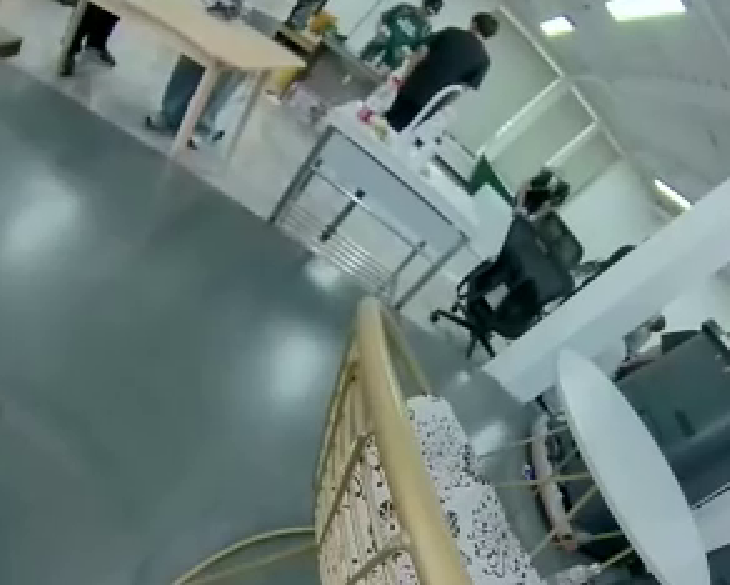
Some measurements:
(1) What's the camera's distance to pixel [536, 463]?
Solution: about 5.1 feet
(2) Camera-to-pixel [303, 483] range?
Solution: about 2.7 feet
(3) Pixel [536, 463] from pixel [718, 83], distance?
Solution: about 11.8 feet
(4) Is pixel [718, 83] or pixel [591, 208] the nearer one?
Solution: pixel [718, 83]
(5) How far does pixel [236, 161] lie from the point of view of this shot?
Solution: about 8.3 feet
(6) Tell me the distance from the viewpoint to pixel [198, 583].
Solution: about 1.8 feet
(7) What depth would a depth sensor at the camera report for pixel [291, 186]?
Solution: about 5.4 feet
